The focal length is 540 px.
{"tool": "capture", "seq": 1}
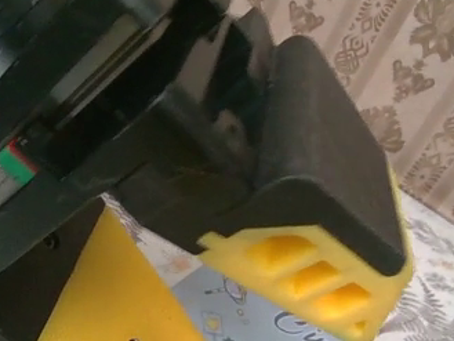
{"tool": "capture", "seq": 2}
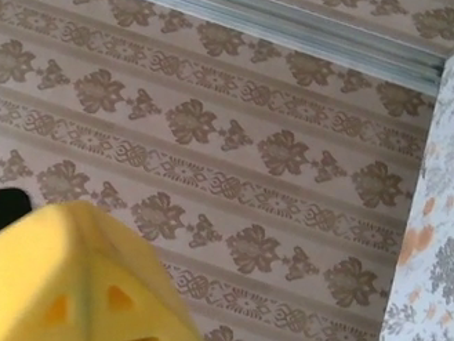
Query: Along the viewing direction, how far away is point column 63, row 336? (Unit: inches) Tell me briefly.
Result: About 3.5 inches.
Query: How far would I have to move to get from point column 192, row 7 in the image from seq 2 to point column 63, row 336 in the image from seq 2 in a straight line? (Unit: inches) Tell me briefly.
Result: Roughly 29.8 inches.
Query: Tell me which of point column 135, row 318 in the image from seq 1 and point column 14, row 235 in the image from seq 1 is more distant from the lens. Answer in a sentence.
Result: Point column 135, row 318 in the image from seq 1 lies farther out.
